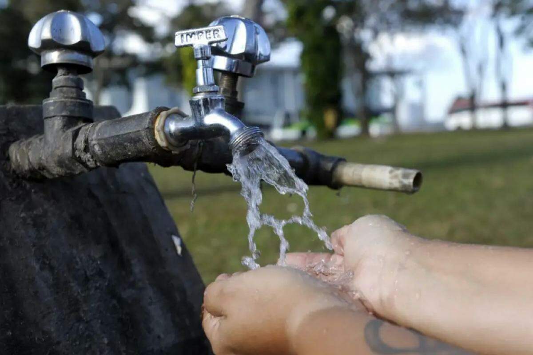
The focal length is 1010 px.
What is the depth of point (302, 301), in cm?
74.9
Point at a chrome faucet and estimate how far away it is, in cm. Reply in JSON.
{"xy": [204, 103], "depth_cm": 81.8}
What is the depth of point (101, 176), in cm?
103.3
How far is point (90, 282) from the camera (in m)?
0.952
